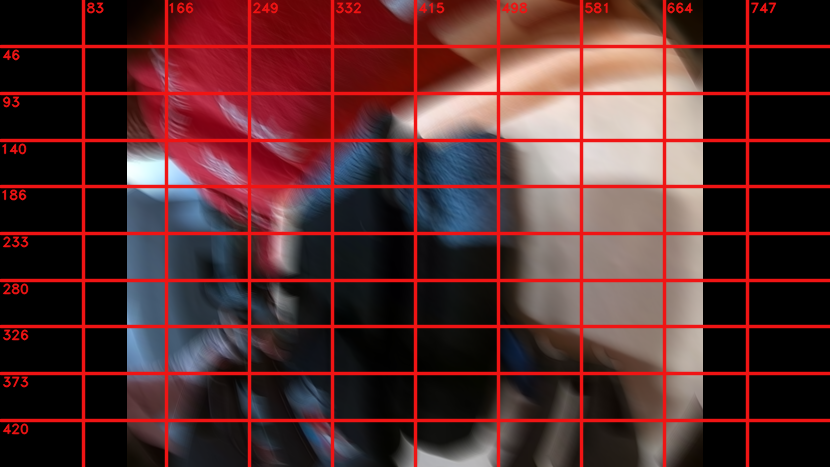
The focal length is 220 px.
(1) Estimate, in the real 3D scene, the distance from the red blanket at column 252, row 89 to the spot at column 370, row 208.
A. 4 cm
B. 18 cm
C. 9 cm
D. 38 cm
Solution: B.
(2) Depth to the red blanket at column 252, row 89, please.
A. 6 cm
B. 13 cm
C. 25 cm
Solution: B.
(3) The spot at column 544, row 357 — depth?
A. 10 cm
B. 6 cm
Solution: B.
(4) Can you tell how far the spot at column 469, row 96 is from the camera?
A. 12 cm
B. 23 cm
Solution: A.
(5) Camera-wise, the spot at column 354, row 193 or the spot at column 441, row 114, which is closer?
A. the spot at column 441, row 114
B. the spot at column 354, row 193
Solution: B.
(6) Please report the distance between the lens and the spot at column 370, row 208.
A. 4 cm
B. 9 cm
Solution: B.
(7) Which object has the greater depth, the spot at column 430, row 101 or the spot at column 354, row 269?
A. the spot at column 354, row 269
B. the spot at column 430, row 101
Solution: B.
